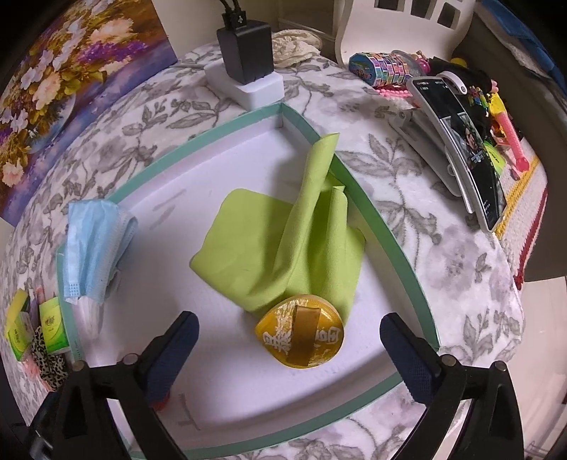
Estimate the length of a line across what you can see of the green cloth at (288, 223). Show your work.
Actual size ≈ 10.6 cm
Edge pixels: (214, 219), (354, 228)
Size in pixels = √((354 - 214)² + (228 - 219)²) = 140 px
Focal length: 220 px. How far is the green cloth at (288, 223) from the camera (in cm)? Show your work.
Distance from the camera = focal length × actual size / size in pixels = 220 × 10.6 / 140 = 16.7 cm
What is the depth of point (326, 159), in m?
0.13
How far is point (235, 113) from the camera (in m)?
0.20
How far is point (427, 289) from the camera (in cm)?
14.5
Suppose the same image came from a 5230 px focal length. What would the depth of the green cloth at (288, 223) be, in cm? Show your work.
Distance from the camera = focal length × actual size / size in pixels = 5230 × 10.6 / 140 = 396.0 cm
